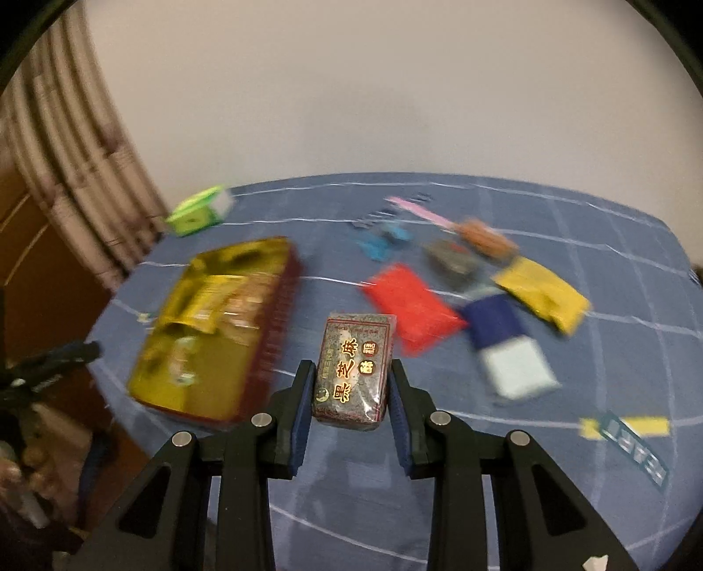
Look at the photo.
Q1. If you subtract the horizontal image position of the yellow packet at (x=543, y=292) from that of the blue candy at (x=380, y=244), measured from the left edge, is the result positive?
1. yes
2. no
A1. 2

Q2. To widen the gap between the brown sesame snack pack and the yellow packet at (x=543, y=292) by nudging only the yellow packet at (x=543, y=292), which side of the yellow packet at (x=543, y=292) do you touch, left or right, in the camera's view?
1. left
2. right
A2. 1

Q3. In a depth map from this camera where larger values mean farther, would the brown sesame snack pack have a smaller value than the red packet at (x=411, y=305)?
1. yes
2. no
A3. 1

